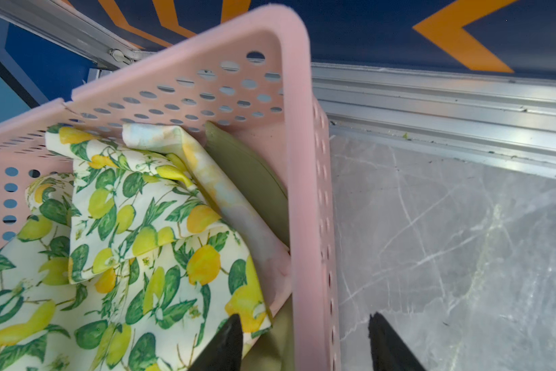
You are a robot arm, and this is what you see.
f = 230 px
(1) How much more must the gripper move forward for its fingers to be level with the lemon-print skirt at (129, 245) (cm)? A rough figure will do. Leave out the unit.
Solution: 6
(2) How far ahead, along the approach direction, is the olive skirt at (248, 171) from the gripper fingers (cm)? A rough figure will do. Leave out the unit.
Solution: 9
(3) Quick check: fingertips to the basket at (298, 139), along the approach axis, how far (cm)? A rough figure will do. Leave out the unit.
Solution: 2
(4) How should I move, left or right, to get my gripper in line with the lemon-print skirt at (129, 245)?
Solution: left
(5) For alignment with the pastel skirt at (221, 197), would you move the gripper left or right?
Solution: left
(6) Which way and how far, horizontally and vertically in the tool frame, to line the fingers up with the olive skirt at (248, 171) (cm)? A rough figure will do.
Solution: left by 4 / up by 3
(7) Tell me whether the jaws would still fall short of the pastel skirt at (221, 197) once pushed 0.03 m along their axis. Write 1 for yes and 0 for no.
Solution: 1
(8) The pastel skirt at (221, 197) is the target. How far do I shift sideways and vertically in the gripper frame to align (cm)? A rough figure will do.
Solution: left by 6 / up by 2
